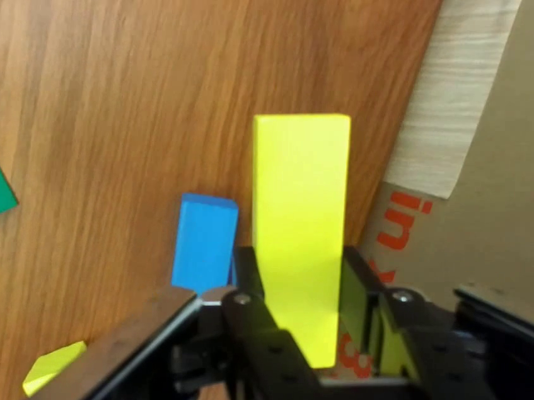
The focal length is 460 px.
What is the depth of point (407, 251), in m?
0.258
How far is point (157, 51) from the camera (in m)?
0.238
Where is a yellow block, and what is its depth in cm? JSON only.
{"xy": [299, 140], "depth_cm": 14.8}
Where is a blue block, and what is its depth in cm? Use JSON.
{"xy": [210, 213], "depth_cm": 22.5}
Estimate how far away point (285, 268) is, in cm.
15.9
